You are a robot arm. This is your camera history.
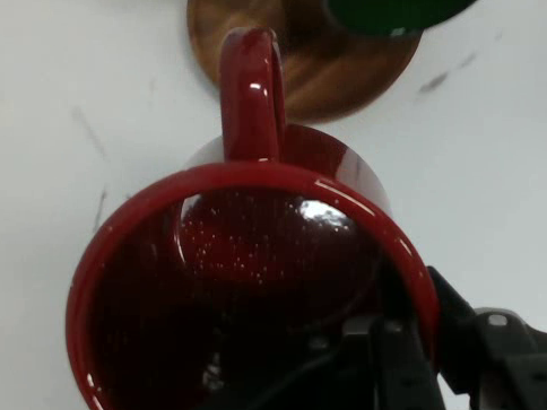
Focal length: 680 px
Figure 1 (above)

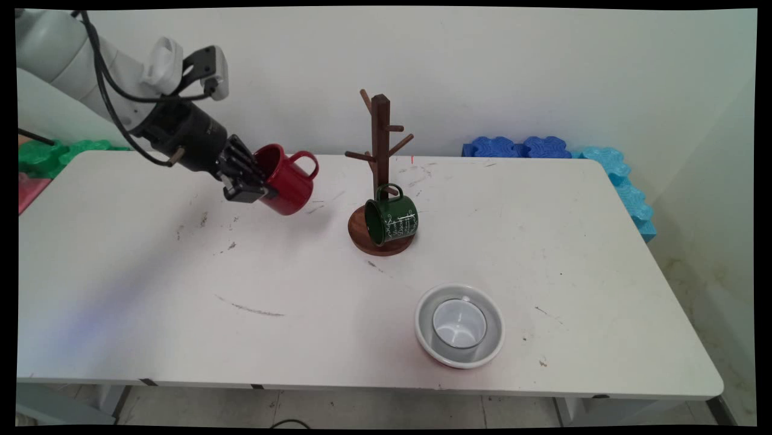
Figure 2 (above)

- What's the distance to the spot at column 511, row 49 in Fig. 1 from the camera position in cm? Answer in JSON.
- {"estimate_cm": 42.2}
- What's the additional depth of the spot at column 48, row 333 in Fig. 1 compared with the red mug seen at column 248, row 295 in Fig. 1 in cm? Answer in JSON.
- {"estimate_cm": 17.1}
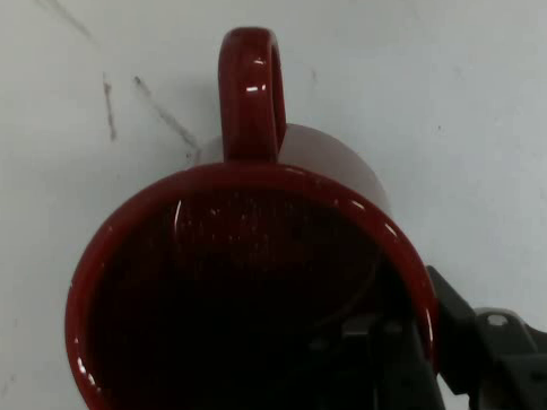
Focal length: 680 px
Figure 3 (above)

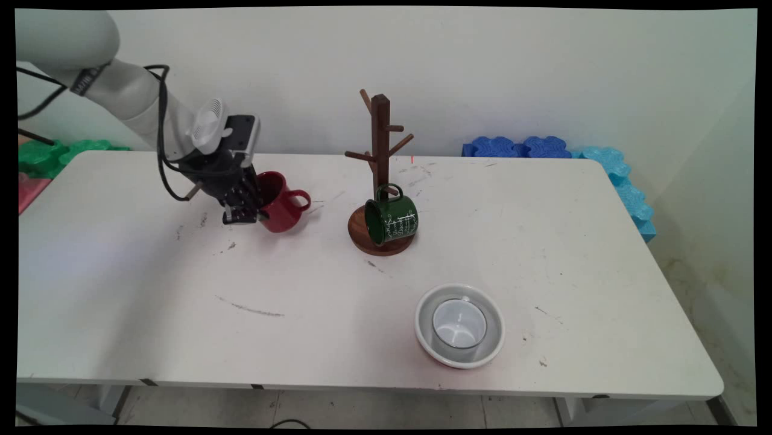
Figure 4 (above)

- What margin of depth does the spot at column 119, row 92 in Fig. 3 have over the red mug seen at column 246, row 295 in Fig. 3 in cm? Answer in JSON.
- {"estimate_cm": 6.8}
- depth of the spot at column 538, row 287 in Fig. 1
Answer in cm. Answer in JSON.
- {"estimate_cm": 39.4}
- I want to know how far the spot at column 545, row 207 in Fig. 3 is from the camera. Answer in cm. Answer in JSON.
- {"estimate_cm": 28.3}
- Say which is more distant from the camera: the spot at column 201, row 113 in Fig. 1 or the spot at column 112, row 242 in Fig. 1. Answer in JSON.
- {"estimate": "spot at column 201, row 113 in Fig. 1"}
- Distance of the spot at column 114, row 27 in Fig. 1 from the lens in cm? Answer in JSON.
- {"estimate_cm": 44.8}
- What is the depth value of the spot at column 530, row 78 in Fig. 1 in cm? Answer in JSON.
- {"estimate_cm": 41.7}
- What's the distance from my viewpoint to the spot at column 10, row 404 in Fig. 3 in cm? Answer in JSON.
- {"estimate_cm": 32.5}
